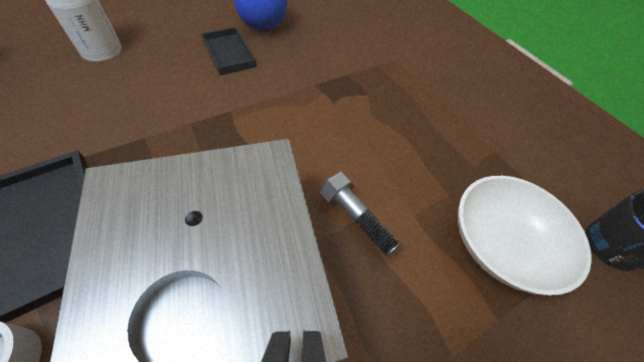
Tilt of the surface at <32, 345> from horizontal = 88°
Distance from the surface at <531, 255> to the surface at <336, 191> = 0.168 meters
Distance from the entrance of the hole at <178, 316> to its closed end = 0.012 meters
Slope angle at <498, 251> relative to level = 0°
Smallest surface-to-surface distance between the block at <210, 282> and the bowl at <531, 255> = 0.114 meters
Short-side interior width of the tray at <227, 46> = 0.040 meters
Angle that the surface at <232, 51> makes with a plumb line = 90°
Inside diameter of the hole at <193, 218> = 0.010 meters
